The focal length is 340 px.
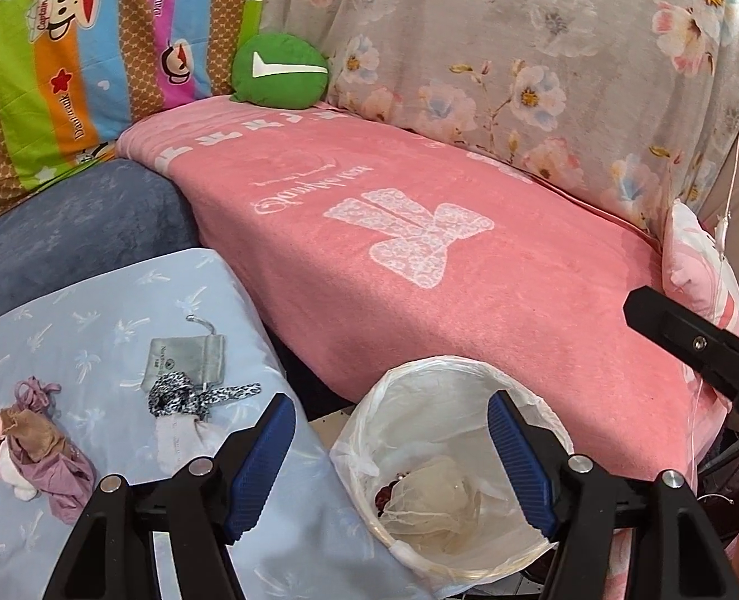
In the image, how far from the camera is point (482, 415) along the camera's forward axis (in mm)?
413

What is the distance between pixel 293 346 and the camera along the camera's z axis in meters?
0.588

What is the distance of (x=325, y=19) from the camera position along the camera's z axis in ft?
2.909

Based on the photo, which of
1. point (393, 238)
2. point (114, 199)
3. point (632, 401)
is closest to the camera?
point (632, 401)

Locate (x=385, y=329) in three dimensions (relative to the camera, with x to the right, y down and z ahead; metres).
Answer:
(0.021, 0.038, 0.440)

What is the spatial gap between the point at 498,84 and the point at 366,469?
92.7cm

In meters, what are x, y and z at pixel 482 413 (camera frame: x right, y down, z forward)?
(0.146, 0.148, 0.412)

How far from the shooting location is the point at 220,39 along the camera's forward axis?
811 mm

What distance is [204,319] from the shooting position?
39.3cm

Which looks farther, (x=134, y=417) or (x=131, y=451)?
(x=134, y=417)

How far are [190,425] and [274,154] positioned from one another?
0.614m

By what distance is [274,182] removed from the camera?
58.0 centimetres

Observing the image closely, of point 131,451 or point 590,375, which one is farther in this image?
point 590,375

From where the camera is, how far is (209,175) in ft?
1.936

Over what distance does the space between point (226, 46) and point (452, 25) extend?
0.737 metres

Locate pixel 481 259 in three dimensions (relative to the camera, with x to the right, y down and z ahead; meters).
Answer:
(0.171, -0.063, 0.507)

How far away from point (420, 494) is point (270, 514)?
9.44 inches

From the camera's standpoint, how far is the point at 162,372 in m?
0.326

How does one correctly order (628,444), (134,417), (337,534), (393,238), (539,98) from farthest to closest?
(539,98), (393,238), (628,444), (134,417), (337,534)

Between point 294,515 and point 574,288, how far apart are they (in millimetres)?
517

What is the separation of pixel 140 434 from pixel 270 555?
0.172 meters

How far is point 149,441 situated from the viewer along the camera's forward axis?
267 mm

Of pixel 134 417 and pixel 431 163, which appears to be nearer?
pixel 134 417
